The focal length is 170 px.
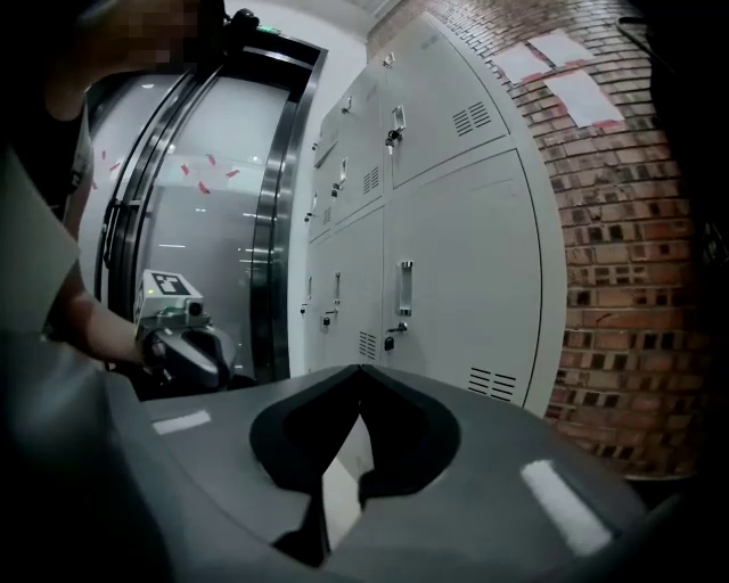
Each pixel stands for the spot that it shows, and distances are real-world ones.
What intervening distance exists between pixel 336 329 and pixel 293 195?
2.442ft

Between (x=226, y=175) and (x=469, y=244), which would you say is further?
(x=226, y=175)

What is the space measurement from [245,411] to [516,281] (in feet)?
0.96

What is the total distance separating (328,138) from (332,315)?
2.931ft

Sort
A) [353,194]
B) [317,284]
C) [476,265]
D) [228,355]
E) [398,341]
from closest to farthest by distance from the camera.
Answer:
1. [228,355]
2. [476,265]
3. [398,341]
4. [353,194]
5. [317,284]

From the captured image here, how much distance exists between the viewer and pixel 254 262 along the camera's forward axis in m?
0.89

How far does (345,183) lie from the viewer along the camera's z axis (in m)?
0.57

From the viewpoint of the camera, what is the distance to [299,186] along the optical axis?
2.746 feet

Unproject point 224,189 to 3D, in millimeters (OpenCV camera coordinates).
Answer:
(-834, -588, 783)

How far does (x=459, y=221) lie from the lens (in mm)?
257

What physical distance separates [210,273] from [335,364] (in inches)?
33.22

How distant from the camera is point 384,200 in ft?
1.34

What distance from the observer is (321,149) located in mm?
782

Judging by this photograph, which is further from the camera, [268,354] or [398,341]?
[268,354]

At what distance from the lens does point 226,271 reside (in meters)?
0.81

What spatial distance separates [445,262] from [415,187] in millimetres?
182

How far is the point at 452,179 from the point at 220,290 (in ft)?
3.66

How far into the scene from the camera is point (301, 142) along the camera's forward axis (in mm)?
831

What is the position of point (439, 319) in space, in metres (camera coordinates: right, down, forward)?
(0.132, 0.056, 0.286)

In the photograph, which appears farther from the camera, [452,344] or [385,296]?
[385,296]

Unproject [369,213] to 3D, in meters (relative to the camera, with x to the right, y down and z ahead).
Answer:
(0.015, -0.205, 0.454)

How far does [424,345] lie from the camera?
0.31 m

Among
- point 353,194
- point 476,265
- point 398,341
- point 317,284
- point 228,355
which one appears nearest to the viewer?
point 228,355
